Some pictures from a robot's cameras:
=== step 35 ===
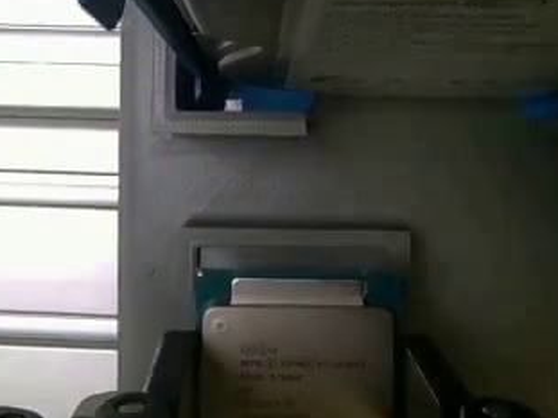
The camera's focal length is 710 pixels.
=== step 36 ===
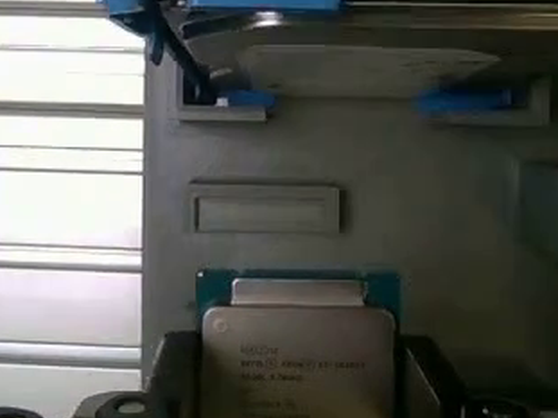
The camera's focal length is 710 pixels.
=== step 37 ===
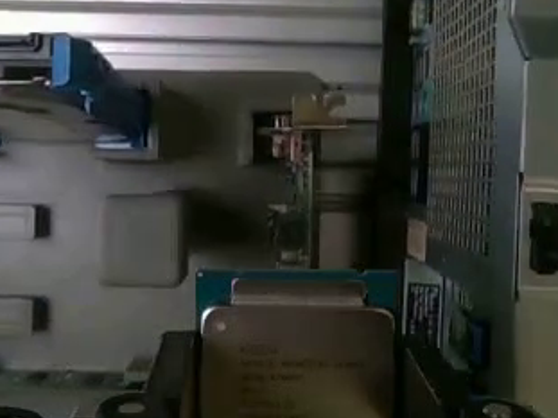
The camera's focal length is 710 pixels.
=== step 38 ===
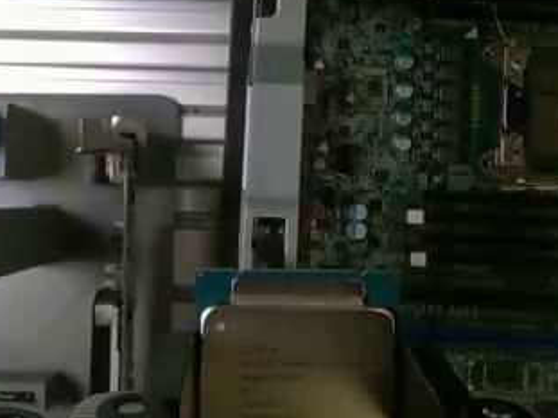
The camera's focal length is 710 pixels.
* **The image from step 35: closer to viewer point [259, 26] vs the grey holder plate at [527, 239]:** Point [259, 26]
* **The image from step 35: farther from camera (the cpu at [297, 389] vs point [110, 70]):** Point [110, 70]
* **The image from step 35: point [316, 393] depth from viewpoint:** 14.7 cm
